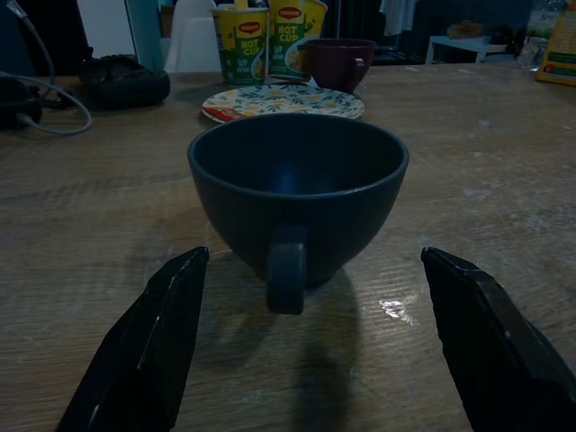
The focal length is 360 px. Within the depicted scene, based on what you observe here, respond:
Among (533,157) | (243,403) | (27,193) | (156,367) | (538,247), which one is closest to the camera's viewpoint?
(156,367)

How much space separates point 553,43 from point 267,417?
27.51 inches

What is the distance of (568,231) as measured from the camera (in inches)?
9.01

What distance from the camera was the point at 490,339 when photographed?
0.072 m

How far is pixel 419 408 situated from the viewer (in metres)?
0.133

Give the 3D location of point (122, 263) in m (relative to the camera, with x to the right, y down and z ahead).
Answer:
(-0.094, 0.026, 0.202)

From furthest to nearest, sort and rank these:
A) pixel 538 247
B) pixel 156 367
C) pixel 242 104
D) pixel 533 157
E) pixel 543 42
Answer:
pixel 543 42
pixel 242 104
pixel 533 157
pixel 538 247
pixel 156 367

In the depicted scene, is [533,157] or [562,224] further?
[533,157]

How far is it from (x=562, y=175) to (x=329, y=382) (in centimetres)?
28.3

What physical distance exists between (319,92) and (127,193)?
326mm

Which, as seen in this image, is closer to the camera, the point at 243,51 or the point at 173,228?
the point at 173,228

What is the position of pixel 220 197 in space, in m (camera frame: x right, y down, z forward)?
(-0.026, -0.007, 0.135)

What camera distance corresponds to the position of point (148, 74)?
0.456 m

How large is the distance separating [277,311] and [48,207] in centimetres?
21.8

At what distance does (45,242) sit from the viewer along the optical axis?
0.219 metres

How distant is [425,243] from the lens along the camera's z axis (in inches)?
8.56

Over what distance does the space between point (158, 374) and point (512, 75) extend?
757 millimetres

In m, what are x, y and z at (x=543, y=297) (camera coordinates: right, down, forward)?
(0.130, 0.041, 0.180)

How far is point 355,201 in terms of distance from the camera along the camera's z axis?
0.129 meters

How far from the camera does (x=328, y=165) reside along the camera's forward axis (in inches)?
8.10

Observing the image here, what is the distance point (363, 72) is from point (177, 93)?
0.866 ft

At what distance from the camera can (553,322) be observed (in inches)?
6.53

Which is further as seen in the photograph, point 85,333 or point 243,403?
point 85,333
